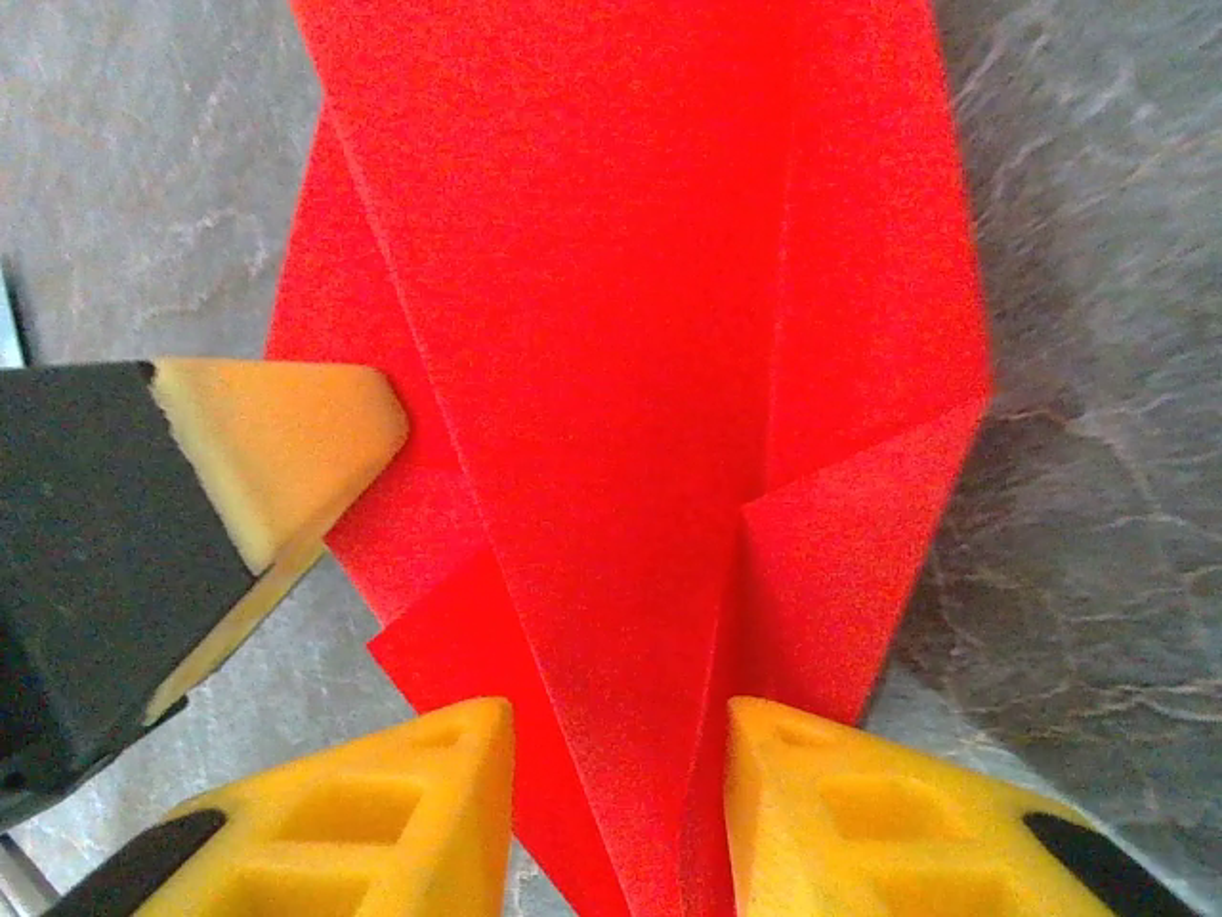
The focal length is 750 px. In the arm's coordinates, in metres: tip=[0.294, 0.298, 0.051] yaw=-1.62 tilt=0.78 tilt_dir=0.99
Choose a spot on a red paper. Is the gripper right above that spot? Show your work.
Red paper: pixel (642, 247)
Going straight down, the gripper lands at: (720, 680)
Error right in the image: about -0.007 m
Error up in the image: about 0.062 m
Image right, in the arm's axes = (cos(yaw), sin(yaw)) = (cos(-1.62), sin(-1.62)) = (-0.049, -0.999)
Image up, in the arm's axes = (-sin(yaw), cos(yaw)) = (0.999, -0.049)
Move = error right * image right + error up * image up = -0.007 * (-0.049, -0.999) + 0.062 * (0.999, -0.049) = (0.062, 0.004) m
New position = tip + move = (0.294, 0.298) + (0.062, 0.004) = (0.356, 0.302) m
Distance to move = sqrt(0.062^2 + 0.004^2) = 0.062 m
Lined up (within 0.02 m)? 0.062 >= 0.02, so no
